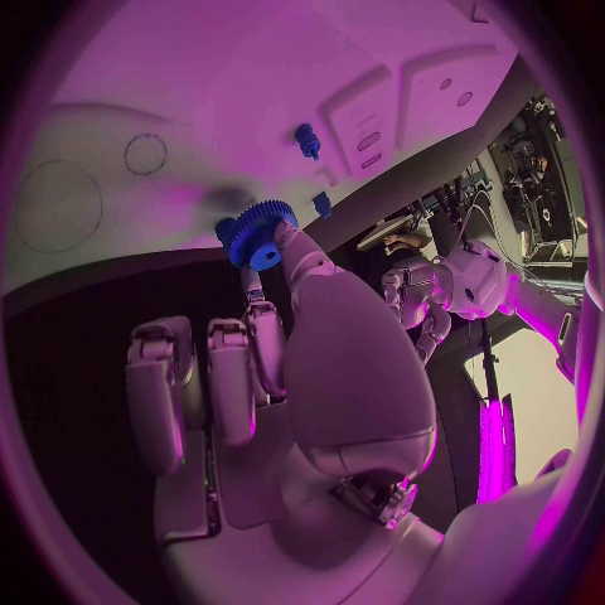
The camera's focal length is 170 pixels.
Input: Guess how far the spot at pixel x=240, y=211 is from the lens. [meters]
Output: 0.15
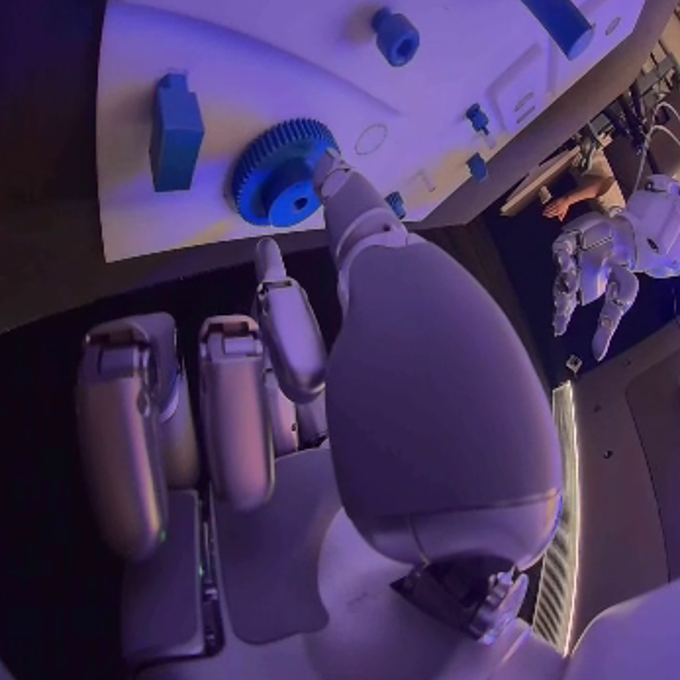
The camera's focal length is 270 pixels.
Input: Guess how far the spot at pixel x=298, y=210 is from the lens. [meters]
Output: 0.13
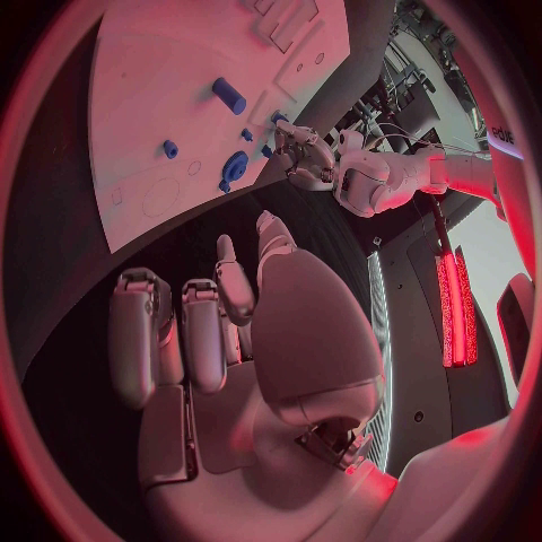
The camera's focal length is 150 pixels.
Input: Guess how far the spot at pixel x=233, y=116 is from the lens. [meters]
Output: 0.17
